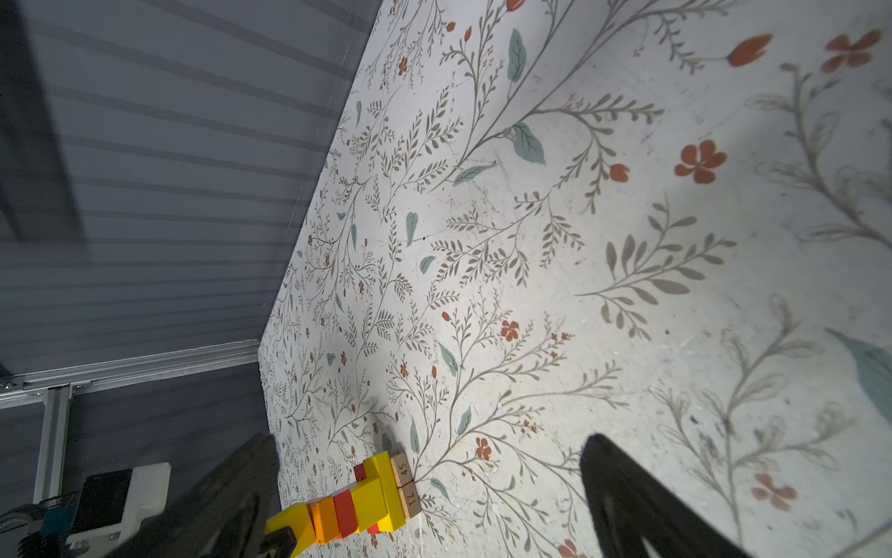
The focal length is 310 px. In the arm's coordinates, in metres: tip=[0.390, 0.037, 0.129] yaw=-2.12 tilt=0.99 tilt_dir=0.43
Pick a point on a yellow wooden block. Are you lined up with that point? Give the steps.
Yellow wooden block: pixel (379, 469)
Where the gripper would land if lowered straight down: (596, 374)
Offset right in the image ≈ -0.190 m
Offset up in the image ≈ -0.122 m
Image right, in the arm's axes = (cos(yaw), sin(yaw)) = (cos(-2.12), sin(-2.12)) = (-0.522, -0.853)
Image up, in the arm's axes = (-sin(yaw), cos(yaw)) = (0.853, -0.522)
Move = offset right * image right + offset up * image up = -0.190 * (-0.522, -0.853) + (-0.122) * (0.853, -0.522) = (-0.005, 0.226) m
Goal = tip + move = (0.390, 0.037) + (-0.005, 0.226) = (0.385, 0.263) m
Length of the move = sqrt((-0.005)^2 + 0.226^2) = 0.226 m
Lined up (within 0.02 m)? 0.226 >= 0.02, so no
